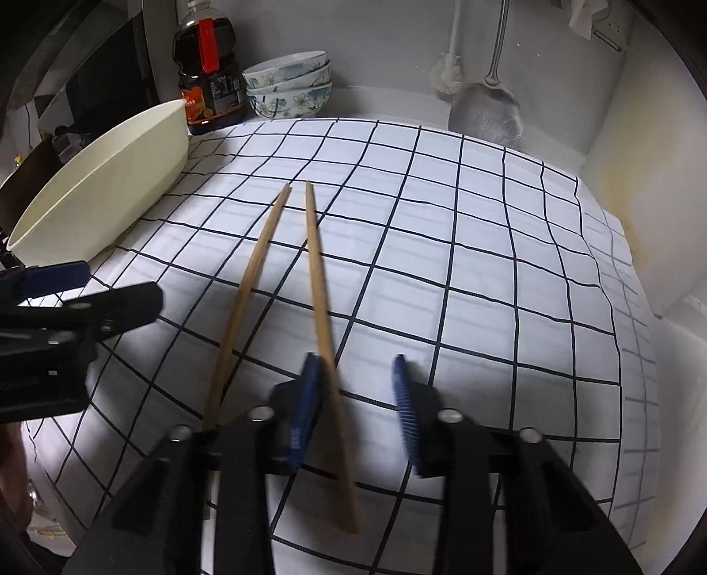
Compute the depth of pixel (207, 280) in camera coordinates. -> approx. 6.2 in
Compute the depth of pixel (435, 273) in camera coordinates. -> approx. 6.4 in
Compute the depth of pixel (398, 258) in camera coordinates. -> approx. 6.6 in
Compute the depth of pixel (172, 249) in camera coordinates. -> approx. 6.8 in
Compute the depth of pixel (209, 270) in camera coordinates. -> approx. 6.4 in
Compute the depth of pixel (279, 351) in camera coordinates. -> approx. 5.2 in
